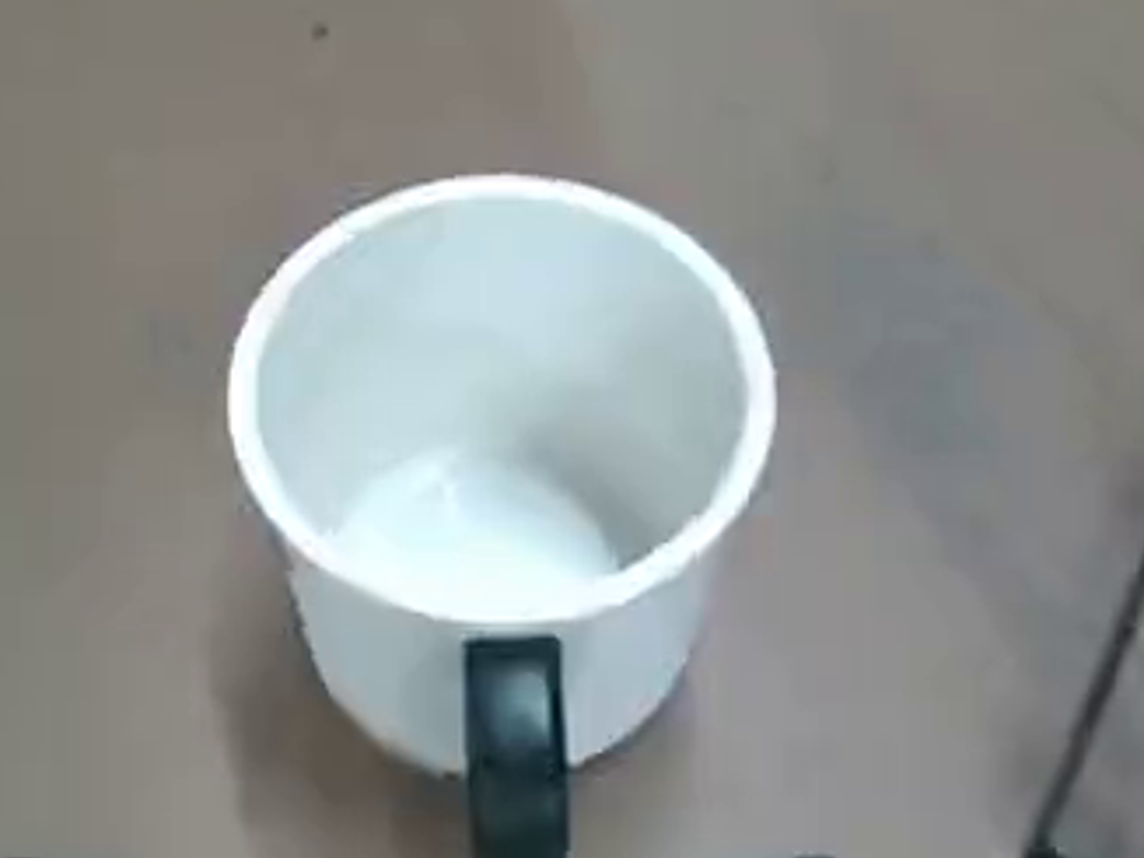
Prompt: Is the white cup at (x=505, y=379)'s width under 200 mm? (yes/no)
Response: Yes

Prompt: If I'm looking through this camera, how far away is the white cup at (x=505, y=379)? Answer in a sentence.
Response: It's roughly 302 mm from the lens.

